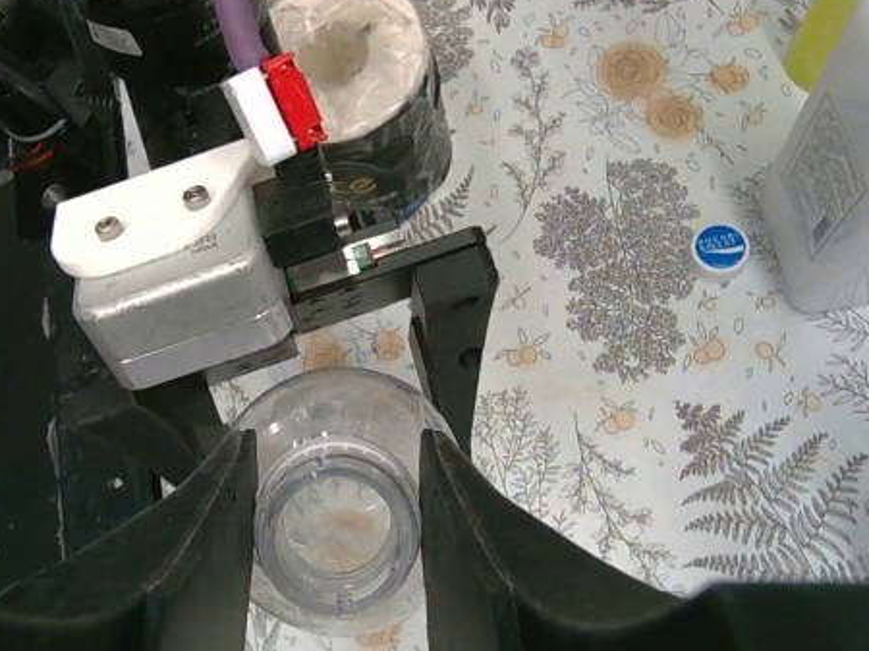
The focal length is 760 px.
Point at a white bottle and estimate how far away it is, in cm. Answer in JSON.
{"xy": [864, 194], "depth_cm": 29.2}
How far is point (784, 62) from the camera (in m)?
0.429
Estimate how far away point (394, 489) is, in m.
0.146
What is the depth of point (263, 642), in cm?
41.9
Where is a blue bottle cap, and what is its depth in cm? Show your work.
Position in the image: (723, 246)
Edges: (692, 253), (750, 253)
Size in pixels = 750 - 692 = 58 px
Physical size ≈ 2.9 cm
Depth = focal length * physical size / size in pixels = 760 * 2.9 / 58 = 38.0 cm
